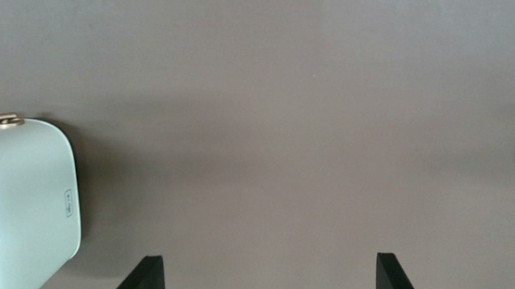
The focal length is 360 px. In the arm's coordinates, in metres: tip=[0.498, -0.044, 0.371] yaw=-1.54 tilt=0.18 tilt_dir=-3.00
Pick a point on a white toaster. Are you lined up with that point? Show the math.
White toaster: at (37, 208)
Where the gripper would land: (282, 101)
Offset right in the picture ~ -0.317 m
Offset up in the picture ~ -0.113 m
Picture right, in the arm's axes = (cos(yaw), sin(yaw)) = (cos(-1.54), sin(-1.54)) = (0.031, -1.000)
Picture up, in the arm's axes = (-sin(yaw), cos(yaw)) = (1.000, 0.031)
Move = offset right * picture right + offset up * picture up = -0.317 * (0.031, -1.000) + (-0.113) * (1.000, 0.031) = (-0.123, 0.313) m
Goal = tip + move = (0.498, -0.044) + (-0.123, 0.313) = (0.375, 0.269) m
Length of the move = sqrt((-0.123)**2 + 0.313**2) = 0.336 m
Lined up (within 0.02 m)? 0.336 >= 0.02, so no
